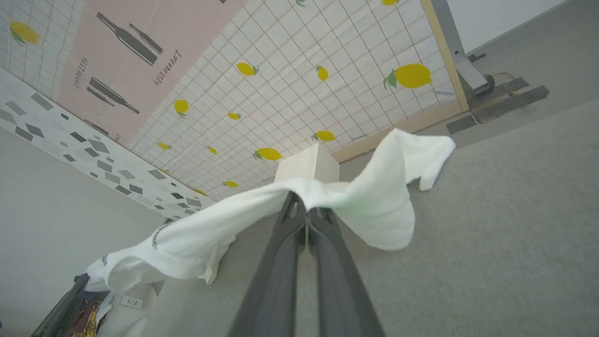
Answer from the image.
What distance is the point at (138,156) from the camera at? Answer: 1113 mm.
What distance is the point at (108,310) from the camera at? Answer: 1148 mm.
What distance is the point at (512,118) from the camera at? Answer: 596 mm.
